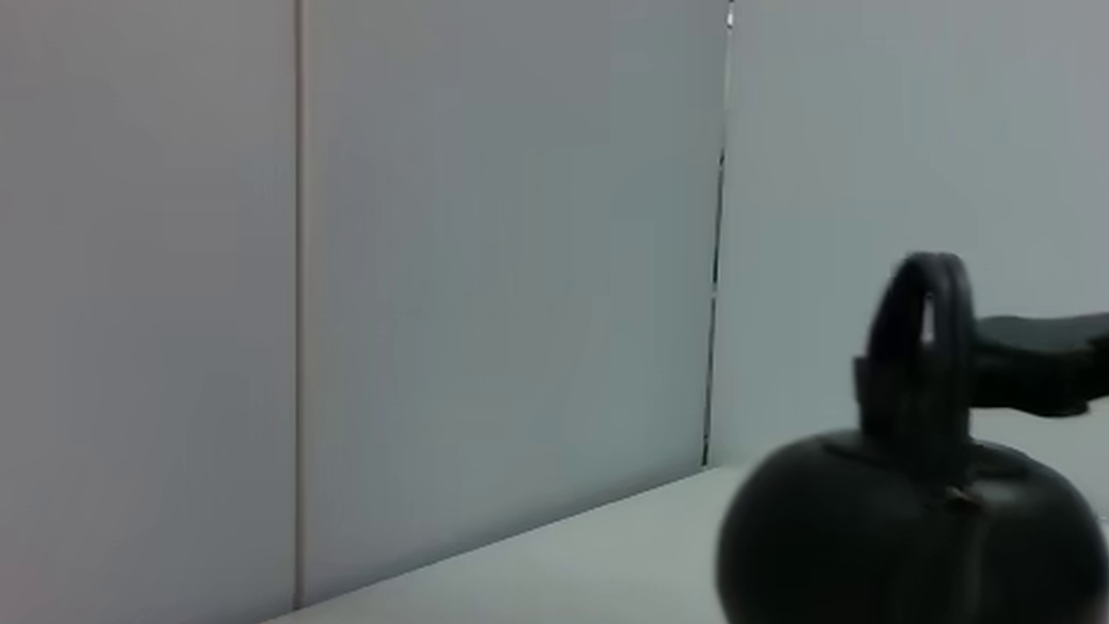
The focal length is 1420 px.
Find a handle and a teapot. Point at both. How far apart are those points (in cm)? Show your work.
Handle: pixel (914, 385), depth: about 42.1 cm
Teapot: pixel (919, 571), depth: about 39.9 cm
Gap in the image plane: about 5.3 cm
Depth gap = 42.1 - 39.9 = 2.2 cm
Distance = sqrt(gap in the image plane^2 + depth gap^2) = sqrt(5.3^2 + 2.2^2) = 5.7 cm
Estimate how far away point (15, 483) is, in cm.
52.5
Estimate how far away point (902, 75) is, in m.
0.876
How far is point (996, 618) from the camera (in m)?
0.399
